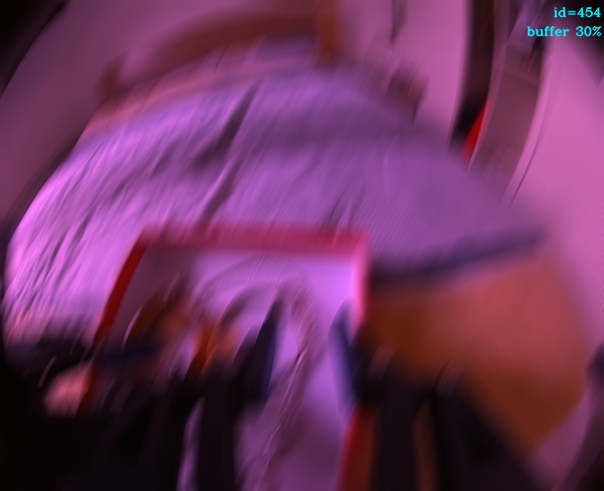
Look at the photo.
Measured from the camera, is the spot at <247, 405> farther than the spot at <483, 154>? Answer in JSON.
{"value": false}
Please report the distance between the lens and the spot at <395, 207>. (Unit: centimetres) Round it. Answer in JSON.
{"value_cm": 21}
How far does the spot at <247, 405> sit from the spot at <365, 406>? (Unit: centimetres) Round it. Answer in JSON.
{"value_cm": 4}
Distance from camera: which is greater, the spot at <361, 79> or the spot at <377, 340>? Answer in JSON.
{"value": "spot at <361, 79>"}
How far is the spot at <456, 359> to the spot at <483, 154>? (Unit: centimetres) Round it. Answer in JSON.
{"value_cm": 128}
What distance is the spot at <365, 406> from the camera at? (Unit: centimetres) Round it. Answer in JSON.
{"value_cm": 7}
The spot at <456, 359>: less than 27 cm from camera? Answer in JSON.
{"value": true}
